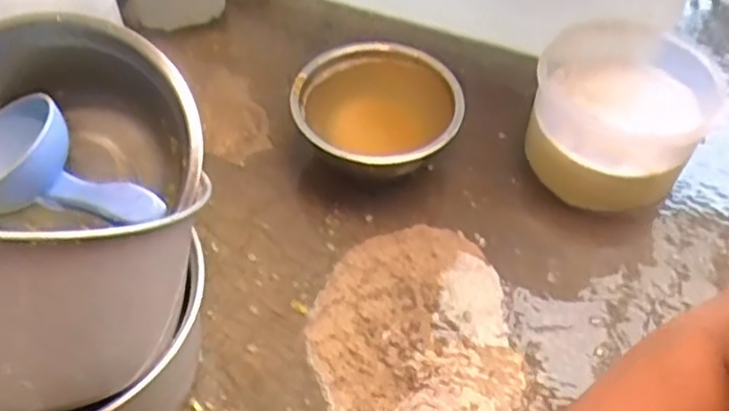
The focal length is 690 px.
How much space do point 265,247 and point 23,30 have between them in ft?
0.922

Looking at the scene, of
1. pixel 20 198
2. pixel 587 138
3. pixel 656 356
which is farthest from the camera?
pixel 587 138

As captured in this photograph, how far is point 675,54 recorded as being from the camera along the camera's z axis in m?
0.682

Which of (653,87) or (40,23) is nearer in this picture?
(40,23)

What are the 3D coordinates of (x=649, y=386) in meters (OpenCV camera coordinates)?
(0.122, 0.077, 0.296)

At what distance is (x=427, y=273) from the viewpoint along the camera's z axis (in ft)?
2.154

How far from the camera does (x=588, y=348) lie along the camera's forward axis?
2.025 ft

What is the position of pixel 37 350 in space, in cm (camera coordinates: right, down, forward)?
(-18.2, 8.1, 38.7)

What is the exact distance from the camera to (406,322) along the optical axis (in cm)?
62.7

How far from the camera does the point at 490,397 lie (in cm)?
58.7

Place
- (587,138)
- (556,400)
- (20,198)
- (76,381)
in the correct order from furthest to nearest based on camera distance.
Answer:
(587,138)
(556,400)
(20,198)
(76,381)

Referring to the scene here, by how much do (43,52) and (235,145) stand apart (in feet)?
0.864

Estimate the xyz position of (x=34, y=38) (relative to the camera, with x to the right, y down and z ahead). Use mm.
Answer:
(-234, -118, 492)

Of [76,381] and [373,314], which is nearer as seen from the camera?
[76,381]

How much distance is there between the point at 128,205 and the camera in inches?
16.41

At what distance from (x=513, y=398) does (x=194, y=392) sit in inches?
10.54

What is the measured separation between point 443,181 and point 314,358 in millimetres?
230

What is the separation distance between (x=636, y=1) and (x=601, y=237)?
240mm

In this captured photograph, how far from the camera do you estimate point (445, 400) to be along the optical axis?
58.6 centimetres

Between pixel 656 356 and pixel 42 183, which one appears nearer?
pixel 656 356

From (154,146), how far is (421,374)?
0.292 m

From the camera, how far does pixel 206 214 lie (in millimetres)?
689

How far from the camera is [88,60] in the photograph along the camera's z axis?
1.658ft
